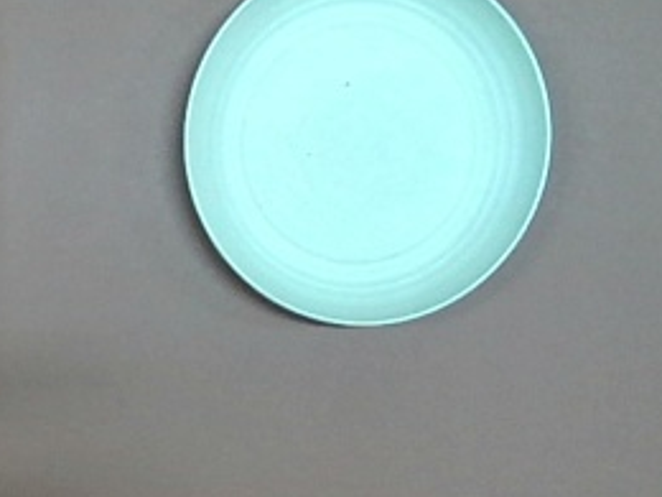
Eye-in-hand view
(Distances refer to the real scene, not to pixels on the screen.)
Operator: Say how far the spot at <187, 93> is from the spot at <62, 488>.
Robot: 0.266 m.
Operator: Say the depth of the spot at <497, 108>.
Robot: 0.657 m.
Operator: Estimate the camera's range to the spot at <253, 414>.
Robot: 0.638 m.
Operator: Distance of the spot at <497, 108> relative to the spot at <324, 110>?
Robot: 0.109 m.
